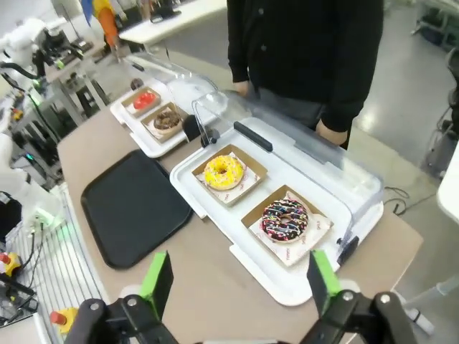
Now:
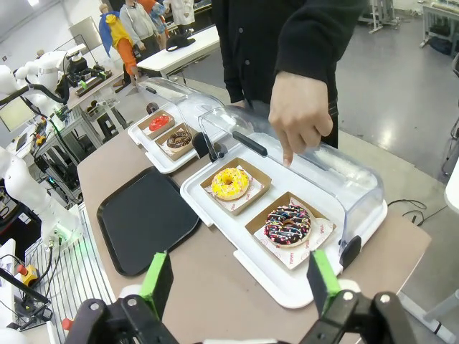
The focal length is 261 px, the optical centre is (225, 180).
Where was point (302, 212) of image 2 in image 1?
[300, 208]
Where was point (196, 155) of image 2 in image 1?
[185, 138]
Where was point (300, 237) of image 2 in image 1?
[298, 234]
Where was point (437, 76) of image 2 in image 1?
[426, 66]
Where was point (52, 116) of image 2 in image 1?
[31, 90]
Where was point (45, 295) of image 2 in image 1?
[29, 285]
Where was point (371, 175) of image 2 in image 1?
[375, 178]
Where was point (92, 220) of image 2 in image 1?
[76, 205]
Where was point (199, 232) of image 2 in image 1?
[191, 223]
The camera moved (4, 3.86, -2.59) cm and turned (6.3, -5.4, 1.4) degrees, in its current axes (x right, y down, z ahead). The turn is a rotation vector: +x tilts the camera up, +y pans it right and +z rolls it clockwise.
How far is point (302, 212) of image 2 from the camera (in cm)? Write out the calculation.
Same point in image 1: (300, 208)
Lens distortion: small
Corrected for the turn = (300, 208) rotated by (-6.3, 5.4, -1.4) degrees = (330, 237)
Disparity in x = 330 − 302 = 28 px
Pixels from centre = 330 − 225 = 105 px
Depth = (focal length × move right − pixels from centre × move ahead) / disparity = (261 × 4 − 105 × (-2.59)) / 28 = (1044 − (-271.95)) / 28 = 1315.95 / 28 = 47.0 cm
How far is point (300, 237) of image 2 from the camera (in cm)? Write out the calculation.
Same point in image 1: (298, 234)
Lens distortion: small
Corrected for the turn = (298, 234) rotated by (-6.3, 5.4, -1.4) degrees = (330, 265)
Disparity in x = 330 − 300 = 30 px
Pixels from centre = 330 − 225 = 105 px
Depth = (focal length × move right − pixels from centre × move ahead) / disparity = (261 × 4 − 105 × (-2.59)) / 30 = (1044 − (-271.95)) / 30 = 1315.95 / 30 = 43.9 cm
